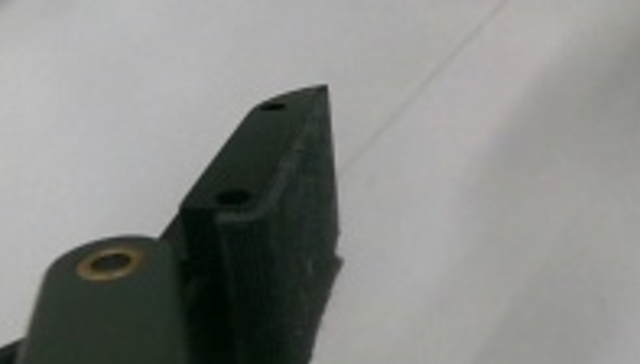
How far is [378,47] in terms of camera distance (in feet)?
0.696

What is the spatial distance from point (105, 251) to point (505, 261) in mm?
107

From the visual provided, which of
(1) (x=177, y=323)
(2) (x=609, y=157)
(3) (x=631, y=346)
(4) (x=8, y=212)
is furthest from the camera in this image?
(4) (x=8, y=212)

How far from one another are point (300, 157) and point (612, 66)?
13.3 centimetres

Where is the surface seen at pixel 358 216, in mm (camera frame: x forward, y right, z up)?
(181, 11, -9)

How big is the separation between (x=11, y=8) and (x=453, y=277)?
6.86 inches

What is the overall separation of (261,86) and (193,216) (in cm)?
13.3

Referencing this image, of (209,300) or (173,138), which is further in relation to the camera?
(173,138)

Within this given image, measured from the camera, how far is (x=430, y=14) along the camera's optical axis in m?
0.215

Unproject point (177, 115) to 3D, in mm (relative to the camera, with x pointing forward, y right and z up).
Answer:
(212, -39, 19)

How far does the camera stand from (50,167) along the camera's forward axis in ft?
0.690

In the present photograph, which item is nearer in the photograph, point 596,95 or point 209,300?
point 209,300

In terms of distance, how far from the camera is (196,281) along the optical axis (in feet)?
0.277

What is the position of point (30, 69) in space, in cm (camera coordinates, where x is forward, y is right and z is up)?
(23.4, -8.5, 3.4)

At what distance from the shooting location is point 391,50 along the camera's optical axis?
211 mm

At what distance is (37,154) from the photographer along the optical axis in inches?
8.42

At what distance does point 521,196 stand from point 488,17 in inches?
2.54

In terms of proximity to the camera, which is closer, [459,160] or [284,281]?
[284,281]

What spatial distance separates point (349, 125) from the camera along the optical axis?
198 mm

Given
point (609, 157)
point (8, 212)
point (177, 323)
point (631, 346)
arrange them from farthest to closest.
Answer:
point (8, 212) → point (609, 157) → point (631, 346) → point (177, 323)

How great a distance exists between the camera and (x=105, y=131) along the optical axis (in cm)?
21.4

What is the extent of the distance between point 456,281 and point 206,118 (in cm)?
8.8

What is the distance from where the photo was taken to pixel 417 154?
0.617 feet
